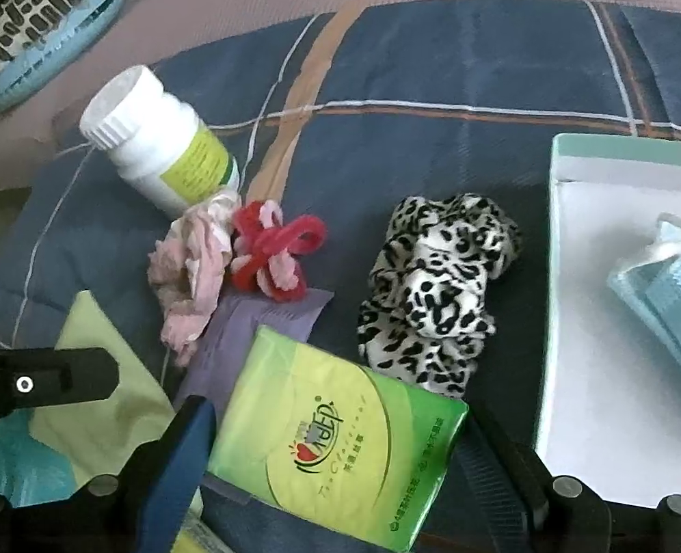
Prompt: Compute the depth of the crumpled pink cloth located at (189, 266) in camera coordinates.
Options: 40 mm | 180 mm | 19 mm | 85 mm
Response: 180 mm

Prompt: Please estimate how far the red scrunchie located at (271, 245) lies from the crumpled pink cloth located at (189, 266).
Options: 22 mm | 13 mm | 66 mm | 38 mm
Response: 38 mm

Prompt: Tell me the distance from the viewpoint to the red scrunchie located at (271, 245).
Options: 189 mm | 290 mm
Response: 189 mm

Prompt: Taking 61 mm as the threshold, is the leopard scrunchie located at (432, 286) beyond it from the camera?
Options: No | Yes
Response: Yes

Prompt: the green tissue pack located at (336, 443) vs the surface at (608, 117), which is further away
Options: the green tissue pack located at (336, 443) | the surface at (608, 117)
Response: the surface at (608, 117)

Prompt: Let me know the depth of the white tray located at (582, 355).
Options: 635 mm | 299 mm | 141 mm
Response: 141 mm

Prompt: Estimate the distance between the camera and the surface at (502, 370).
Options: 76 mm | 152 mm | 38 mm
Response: 152 mm

